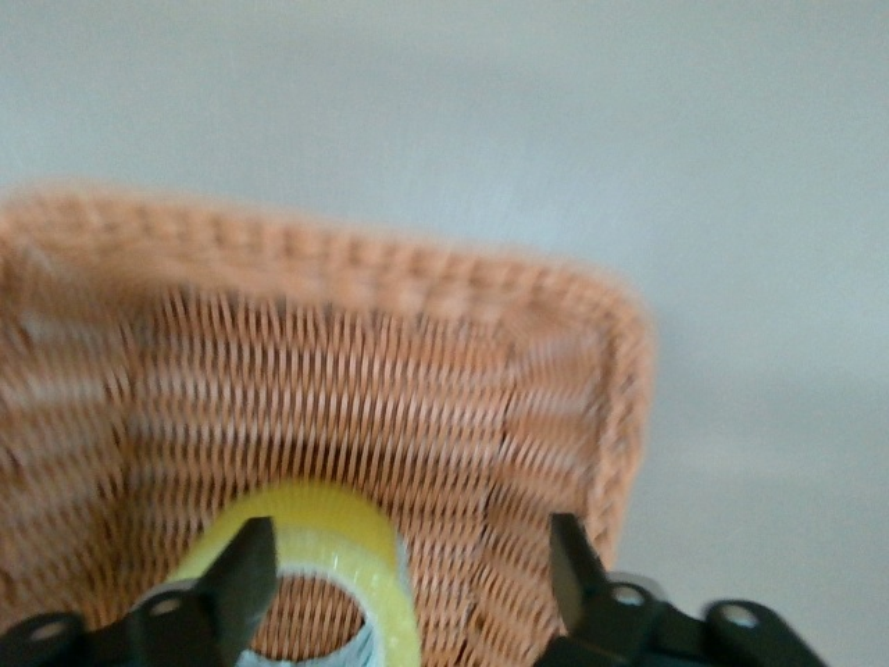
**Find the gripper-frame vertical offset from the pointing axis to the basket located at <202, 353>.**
For the arm to point straight at the basket located at <202, 353>, its up/down shift in the tool frame is 4.3 cm up.

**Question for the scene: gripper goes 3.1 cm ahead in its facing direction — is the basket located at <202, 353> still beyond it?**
Yes

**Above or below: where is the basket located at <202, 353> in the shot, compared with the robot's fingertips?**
In the shot, the basket located at <202, 353> is above the robot's fingertips.

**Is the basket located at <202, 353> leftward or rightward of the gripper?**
For the basket located at <202, 353>, it's left.

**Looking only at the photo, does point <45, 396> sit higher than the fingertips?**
Yes.

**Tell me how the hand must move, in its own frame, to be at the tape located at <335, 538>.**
Using the gripper's own axes, the move from the fingertips to the tape located at <335, 538> is 3.2 cm to the left, 2.4 cm down and 4.2 cm forward.

